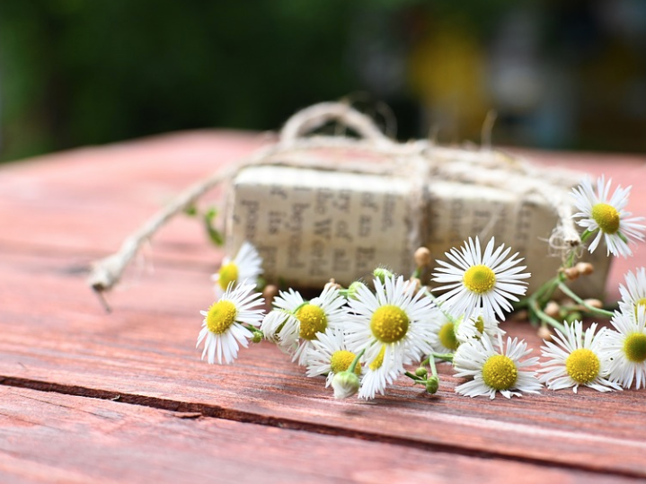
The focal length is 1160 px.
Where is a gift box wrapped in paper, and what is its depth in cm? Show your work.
Location: (396, 207)
Edge pixels: (229, 199), (609, 259)
Apparent size = sqrt((609 - 229)**2 + (259 - 199)**2) = 385 px
Actual size ~ 9.1 cm
Distance = focal length * actual size / apparent size = 1160 * 9.1 / 385 = 27.4 cm
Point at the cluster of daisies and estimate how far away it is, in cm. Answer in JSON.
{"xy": [476, 312], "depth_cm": 23.0}
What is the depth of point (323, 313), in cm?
23.3
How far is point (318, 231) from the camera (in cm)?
27.5
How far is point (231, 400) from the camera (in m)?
0.223
